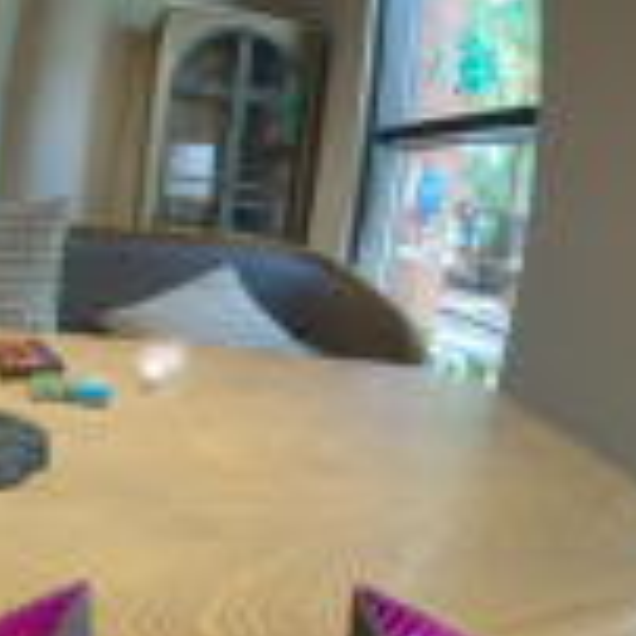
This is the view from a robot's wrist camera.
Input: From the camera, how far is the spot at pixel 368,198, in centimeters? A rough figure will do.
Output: Approx. 247 cm
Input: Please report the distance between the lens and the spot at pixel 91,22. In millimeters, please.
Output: Approx. 2451 mm
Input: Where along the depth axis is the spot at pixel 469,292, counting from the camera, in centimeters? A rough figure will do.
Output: Approx. 194 cm
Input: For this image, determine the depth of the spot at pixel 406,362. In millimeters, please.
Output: Approx. 1405 mm
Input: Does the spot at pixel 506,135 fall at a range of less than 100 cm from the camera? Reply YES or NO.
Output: NO
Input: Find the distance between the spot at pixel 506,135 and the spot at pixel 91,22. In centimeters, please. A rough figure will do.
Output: Approx. 216 cm
